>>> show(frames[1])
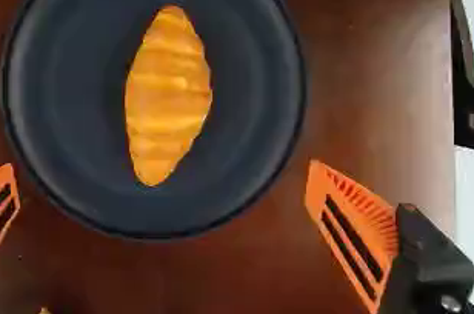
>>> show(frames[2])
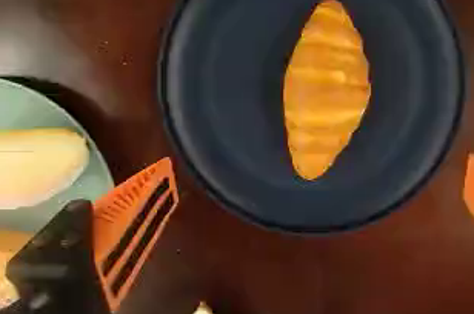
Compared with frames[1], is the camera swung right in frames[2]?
no
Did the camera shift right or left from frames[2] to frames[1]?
right
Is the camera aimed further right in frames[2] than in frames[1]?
no
